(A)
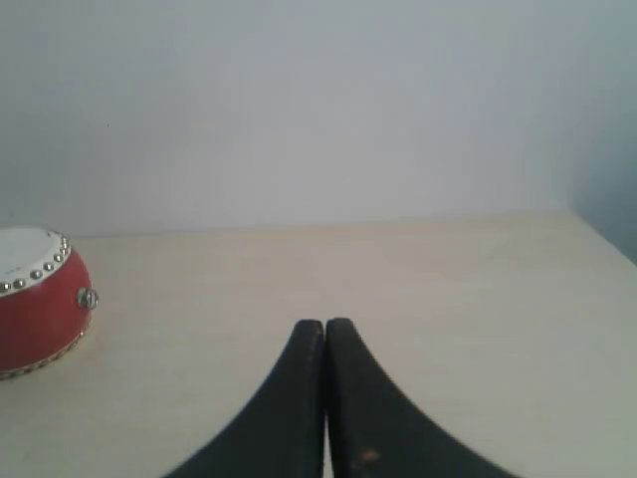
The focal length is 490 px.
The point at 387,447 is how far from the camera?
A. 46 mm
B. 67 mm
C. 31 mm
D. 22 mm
B
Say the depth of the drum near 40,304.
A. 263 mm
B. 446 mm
B
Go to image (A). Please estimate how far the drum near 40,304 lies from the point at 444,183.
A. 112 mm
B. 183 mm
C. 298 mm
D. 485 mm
D
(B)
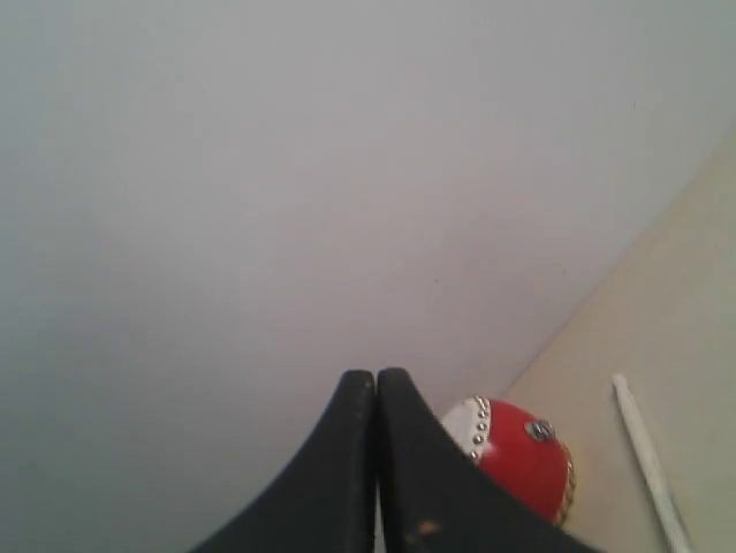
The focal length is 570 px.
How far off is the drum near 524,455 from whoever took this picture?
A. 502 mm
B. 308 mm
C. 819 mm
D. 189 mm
A
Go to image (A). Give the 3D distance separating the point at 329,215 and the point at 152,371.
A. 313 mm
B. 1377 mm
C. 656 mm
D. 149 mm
A
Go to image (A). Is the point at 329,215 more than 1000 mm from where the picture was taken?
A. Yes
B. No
B
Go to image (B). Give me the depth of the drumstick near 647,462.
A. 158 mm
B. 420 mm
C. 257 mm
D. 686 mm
B
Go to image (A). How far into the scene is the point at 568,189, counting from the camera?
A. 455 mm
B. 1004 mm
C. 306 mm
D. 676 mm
D
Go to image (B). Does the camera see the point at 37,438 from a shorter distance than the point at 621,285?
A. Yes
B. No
B
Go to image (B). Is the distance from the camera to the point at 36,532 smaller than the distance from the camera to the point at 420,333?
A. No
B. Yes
A
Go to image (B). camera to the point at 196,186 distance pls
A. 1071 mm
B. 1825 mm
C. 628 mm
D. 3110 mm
C
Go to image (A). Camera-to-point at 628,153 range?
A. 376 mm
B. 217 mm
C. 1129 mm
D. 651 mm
D
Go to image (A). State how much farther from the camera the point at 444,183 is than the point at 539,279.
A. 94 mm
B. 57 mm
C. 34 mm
A
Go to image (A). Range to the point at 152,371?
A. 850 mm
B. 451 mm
B
